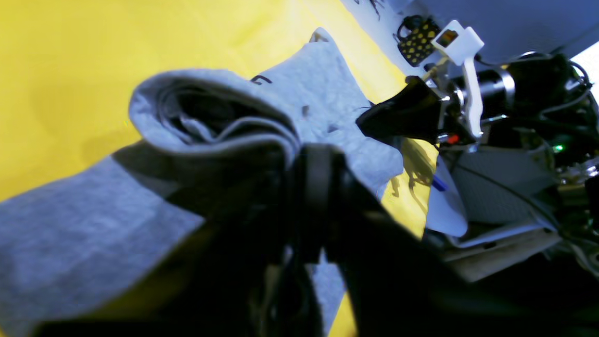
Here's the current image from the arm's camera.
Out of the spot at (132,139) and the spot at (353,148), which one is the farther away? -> the spot at (353,148)
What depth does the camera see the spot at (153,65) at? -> 209 mm
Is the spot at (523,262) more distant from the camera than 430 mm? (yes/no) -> yes
